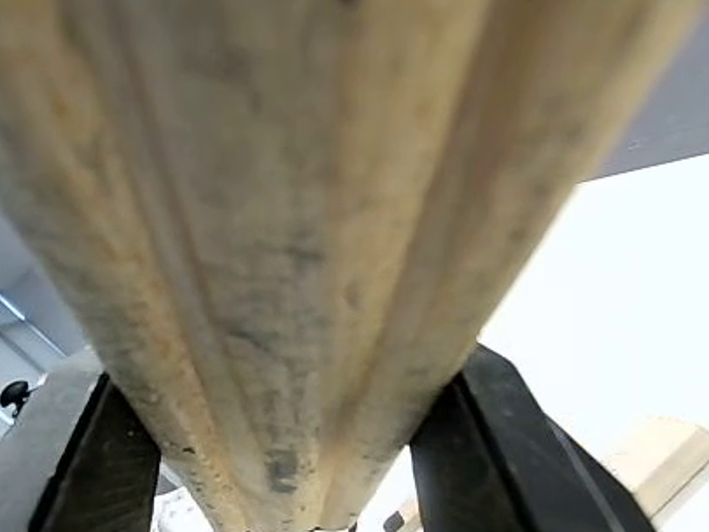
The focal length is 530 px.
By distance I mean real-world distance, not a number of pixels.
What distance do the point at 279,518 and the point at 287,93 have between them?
8.8cm

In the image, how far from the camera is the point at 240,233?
4.6cm

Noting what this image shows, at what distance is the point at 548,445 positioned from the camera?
0.206ft

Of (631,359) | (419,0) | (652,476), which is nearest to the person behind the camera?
(419,0)

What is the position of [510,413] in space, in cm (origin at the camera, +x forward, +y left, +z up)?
(6.6, -1.9, -1.8)

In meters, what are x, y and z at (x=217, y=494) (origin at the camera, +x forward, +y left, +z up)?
(0.089, 0.024, -0.041)

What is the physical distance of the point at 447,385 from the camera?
0.073 meters

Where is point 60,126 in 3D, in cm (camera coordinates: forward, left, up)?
(3.8, 2.2, 1.0)

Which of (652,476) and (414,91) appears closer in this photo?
(414,91)

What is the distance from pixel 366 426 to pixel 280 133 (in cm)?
5.0

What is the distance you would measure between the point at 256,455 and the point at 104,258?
4.2 cm

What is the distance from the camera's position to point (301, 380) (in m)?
0.062

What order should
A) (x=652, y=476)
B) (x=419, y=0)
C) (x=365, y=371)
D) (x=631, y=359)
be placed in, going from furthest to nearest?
(x=631, y=359) → (x=652, y=476) → (x=365, y=371) → (x=419, y=0)

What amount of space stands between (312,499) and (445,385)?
0.040 m

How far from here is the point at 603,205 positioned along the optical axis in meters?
0.652

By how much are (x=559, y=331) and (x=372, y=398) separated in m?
0.482

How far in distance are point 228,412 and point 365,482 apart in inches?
1.43

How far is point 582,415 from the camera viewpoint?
1.335 ft

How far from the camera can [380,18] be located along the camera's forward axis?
0.118 feet

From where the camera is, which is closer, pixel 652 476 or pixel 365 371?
pixel 365 371

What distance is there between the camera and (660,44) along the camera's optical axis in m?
0.042

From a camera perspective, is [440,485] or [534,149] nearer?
[534,149]

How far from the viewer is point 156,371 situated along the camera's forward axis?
0.193ft
